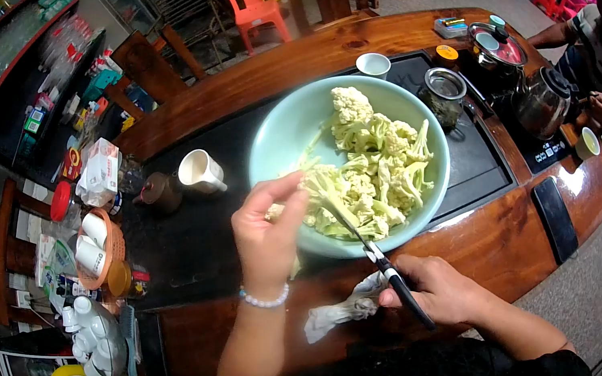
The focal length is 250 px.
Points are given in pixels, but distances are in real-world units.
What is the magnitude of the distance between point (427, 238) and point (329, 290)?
185mm

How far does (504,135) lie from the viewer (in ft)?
1.278

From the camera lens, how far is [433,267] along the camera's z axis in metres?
0.235

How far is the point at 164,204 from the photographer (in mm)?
500

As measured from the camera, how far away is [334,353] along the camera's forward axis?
0.332 metres

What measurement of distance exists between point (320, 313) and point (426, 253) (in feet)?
0.629

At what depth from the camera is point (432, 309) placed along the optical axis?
0.205m

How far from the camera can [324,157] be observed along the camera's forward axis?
1.554ft

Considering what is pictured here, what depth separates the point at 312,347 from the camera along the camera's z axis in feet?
1.112

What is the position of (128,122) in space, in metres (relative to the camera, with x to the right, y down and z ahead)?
(-1.401, -0.539, 1.607)

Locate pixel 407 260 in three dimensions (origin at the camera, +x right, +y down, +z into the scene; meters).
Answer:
(0.125, 0.085, 0.265)

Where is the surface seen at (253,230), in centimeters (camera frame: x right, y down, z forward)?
(-4.7, 4.2, 24.0)

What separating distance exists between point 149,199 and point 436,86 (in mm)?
628

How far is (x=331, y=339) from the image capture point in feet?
1.111

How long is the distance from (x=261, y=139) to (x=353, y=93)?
178mm

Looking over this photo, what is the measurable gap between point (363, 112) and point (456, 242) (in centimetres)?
27.5

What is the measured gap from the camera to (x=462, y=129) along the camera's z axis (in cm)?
42.9
